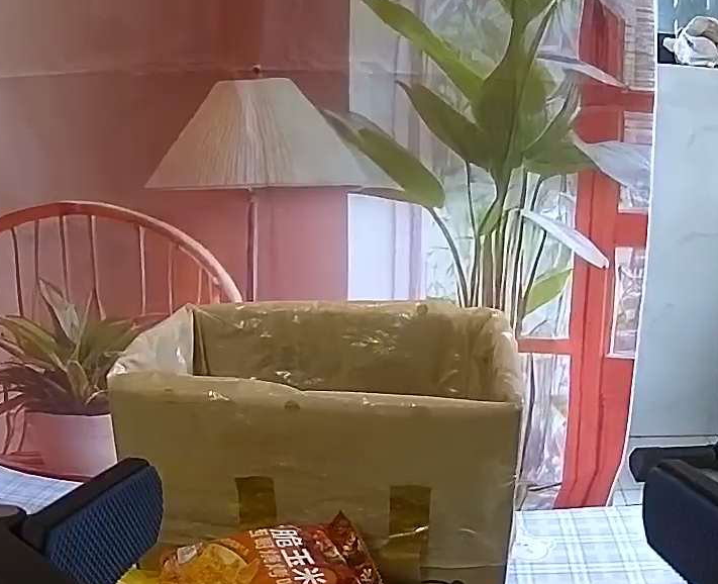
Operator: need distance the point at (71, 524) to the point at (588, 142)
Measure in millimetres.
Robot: 851mm
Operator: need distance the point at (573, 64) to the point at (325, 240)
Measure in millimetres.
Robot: 355mm
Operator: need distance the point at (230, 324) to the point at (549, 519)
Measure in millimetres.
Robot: 372mm
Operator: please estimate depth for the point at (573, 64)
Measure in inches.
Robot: 32.8in
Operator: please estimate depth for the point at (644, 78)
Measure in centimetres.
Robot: 85.2cm
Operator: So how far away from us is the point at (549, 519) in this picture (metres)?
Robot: 0.725m
